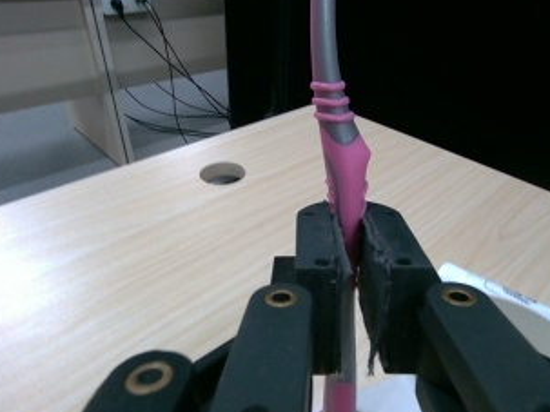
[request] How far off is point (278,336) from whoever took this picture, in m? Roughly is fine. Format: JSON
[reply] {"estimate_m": 0.06}
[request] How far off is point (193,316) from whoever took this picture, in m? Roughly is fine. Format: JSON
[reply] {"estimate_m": 0.28}
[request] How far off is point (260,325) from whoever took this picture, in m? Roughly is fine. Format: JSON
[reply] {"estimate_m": 0.06}
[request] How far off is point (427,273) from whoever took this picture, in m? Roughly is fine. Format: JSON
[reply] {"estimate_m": 0.07}
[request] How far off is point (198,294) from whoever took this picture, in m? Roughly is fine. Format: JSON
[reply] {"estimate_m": 0.30}
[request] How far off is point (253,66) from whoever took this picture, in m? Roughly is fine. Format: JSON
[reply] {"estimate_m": 1.39}
